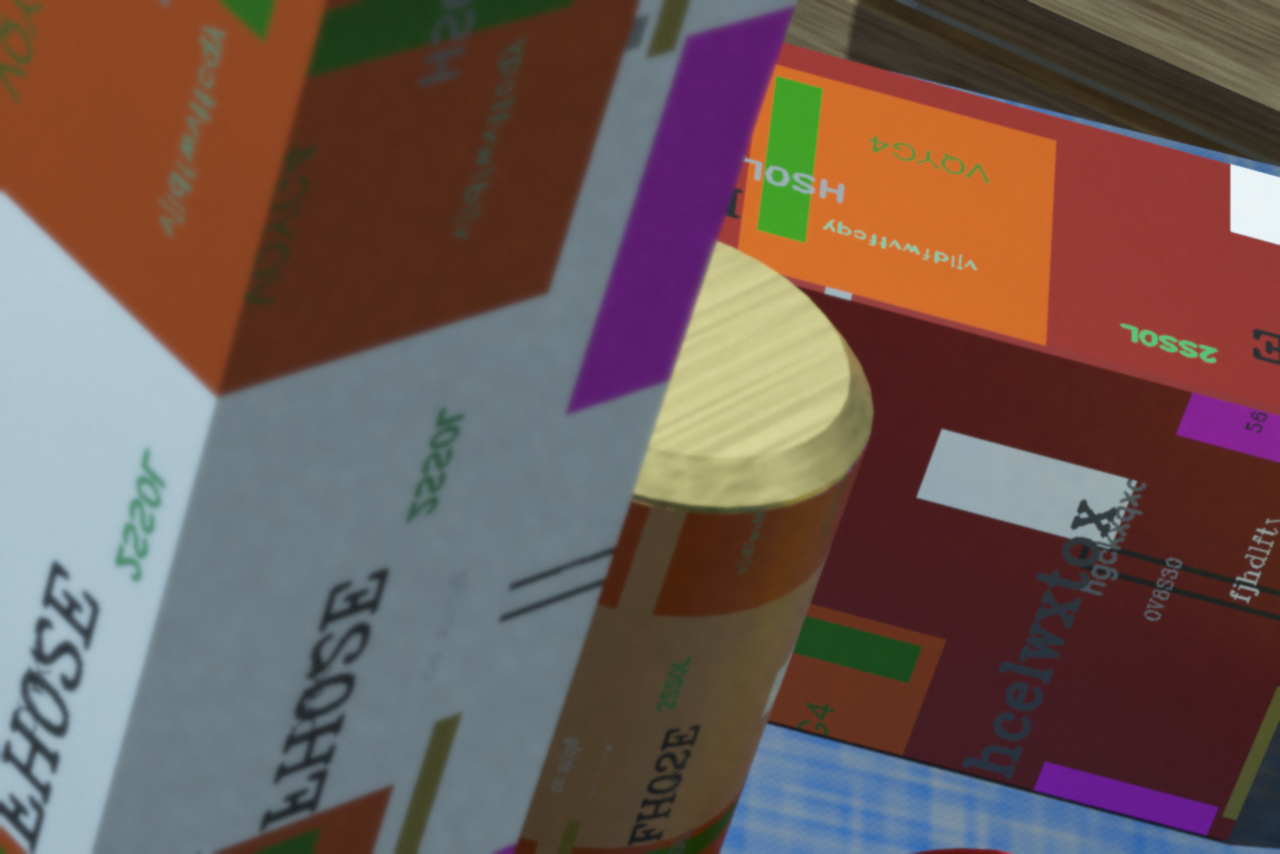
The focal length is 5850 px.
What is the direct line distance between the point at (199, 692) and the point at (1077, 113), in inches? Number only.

54.5

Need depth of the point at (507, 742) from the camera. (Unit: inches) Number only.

21.0

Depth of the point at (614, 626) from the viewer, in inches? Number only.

26.7

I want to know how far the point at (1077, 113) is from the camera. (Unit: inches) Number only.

73.3

